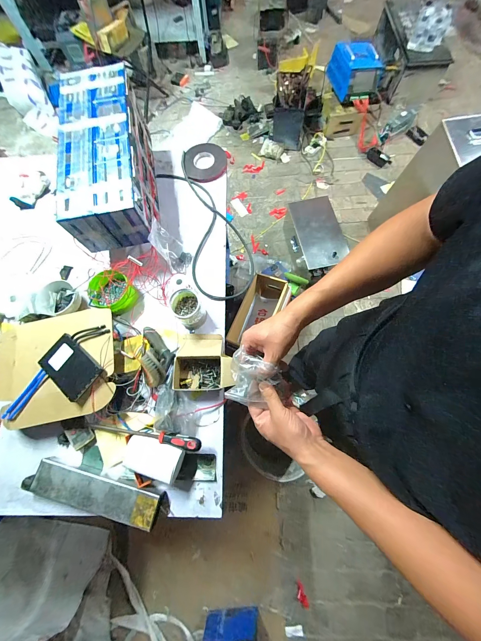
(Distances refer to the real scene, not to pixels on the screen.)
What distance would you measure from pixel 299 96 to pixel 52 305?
6.477ft

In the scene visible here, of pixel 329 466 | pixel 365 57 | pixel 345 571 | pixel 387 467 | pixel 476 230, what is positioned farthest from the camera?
pixel 365 57

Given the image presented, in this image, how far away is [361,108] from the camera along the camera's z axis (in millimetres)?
1708

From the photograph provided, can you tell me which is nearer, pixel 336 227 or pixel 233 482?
pixel 233 482

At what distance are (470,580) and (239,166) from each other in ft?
7.065

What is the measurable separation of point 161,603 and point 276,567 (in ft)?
1.793

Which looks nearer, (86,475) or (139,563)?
(86,475)

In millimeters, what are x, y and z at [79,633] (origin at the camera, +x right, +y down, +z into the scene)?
(-707, 1372, 1060)

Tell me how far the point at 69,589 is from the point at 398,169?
302.4 cm

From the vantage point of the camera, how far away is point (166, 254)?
751 millimetres

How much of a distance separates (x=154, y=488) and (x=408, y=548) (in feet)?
1.818

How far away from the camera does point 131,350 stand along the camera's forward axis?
657mm

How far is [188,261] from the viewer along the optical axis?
796 mm

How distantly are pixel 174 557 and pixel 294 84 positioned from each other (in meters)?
2.833

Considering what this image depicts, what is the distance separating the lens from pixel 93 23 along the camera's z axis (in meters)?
1.665

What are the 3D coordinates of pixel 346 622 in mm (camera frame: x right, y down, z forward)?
(477, 1357, 1084)

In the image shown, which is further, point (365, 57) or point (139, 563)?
point (365, 57)

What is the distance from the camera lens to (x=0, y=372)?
2.085 feet

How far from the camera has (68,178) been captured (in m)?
0.637

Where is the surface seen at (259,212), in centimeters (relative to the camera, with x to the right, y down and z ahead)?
(13.2, -76.0, 170.6)

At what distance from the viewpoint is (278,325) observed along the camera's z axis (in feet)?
1.340

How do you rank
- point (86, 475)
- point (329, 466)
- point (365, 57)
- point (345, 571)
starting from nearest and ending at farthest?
1. point (329, 466)
2. point (86, 475)
3. point (345, 571)
4. point (365, 57)

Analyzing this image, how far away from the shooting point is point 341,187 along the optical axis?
1.723 meters
